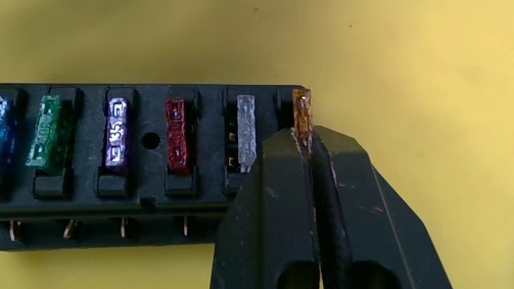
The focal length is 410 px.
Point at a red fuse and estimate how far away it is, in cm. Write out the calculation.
Position in the image: (176, 107)
Edges: (173, 98), (179, 173)
Size in pixels = √((179 - 173)² + (173 - 98)²) = 75 px
Real size ≈ 2.1 cm
Distance from the camera = focal length × real size / size in pixels = 410 × 2.1 / 75 = 11.5 cm
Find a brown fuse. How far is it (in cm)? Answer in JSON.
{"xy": [302, 113], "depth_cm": 10.8}
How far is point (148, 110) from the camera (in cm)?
11.5
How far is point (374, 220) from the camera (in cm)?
6.5
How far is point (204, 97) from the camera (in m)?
0.117
